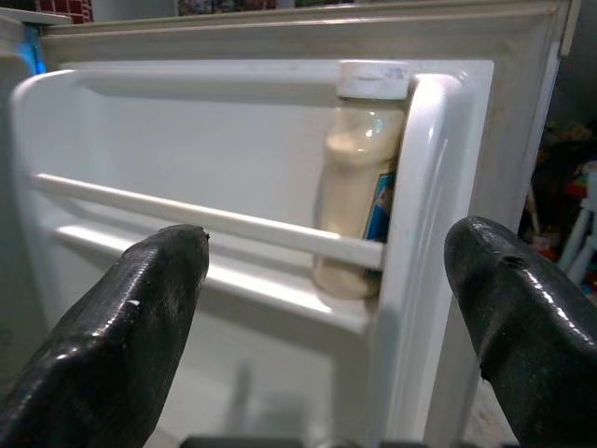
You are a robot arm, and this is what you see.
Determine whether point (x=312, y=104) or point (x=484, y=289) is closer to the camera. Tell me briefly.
Pretty sure it's point (x=484, y=289).
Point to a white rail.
(x=204, y=219)
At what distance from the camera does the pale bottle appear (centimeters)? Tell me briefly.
Somewhere near 22.4 cm.
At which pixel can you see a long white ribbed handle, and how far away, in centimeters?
There isn't a long white ribbed handle in this view.
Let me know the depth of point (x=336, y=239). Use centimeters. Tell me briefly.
About 23.0 cm from the camera.
